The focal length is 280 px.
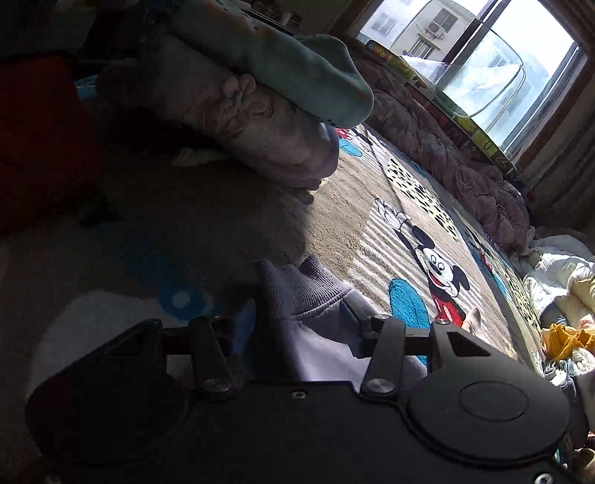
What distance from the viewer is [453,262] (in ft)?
1.643

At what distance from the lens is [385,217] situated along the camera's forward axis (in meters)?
0.449

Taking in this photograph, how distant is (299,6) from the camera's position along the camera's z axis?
1319 mm

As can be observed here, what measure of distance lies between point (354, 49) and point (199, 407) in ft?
5.887

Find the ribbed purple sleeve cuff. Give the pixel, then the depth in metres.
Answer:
(305, 287), 0.187 metres

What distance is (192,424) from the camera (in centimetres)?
4.5

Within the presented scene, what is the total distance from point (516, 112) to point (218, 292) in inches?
78.92

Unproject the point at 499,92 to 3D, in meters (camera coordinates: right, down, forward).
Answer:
(1.191, -0.870, 1.151)

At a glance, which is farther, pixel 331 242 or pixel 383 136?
pixel 383 136

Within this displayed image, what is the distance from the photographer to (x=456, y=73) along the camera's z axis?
127.8 centimetres

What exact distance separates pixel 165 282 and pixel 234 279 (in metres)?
0.050

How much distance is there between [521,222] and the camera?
118.8 cm

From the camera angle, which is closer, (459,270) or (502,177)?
(459,270)

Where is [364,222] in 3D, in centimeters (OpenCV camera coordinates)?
(9.2, -2.4, 38.4)

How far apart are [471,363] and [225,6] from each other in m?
0.270

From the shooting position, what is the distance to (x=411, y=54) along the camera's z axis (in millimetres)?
1306

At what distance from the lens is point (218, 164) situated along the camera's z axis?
27.8cm

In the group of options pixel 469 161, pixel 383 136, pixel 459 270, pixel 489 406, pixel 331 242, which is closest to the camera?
pixel 489 406
